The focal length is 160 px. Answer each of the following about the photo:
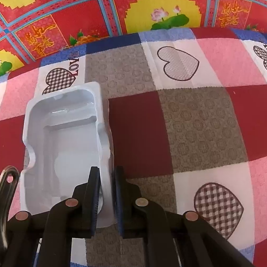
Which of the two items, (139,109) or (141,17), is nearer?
(139,109)

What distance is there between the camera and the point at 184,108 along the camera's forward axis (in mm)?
138

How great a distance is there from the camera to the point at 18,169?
0.441ft

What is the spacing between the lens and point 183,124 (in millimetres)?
132

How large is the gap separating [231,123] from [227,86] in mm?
41

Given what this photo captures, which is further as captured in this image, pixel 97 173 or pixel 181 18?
pixel 181 18

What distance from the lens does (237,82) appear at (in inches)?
5.55

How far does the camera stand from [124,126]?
138 millimetres

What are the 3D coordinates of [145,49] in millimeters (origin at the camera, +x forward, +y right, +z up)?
(171, 17, 98)

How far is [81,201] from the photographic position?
0.076 meters

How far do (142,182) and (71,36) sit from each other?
0.203 metres

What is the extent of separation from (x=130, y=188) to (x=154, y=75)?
0.370 ft

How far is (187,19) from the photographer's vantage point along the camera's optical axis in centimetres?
17.4

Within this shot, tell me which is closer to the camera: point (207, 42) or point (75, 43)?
point (207, 42)

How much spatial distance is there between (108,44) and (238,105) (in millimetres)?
168

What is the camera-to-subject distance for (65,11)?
0.143m

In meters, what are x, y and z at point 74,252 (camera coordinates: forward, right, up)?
(0.100, -0.044, -0.100)
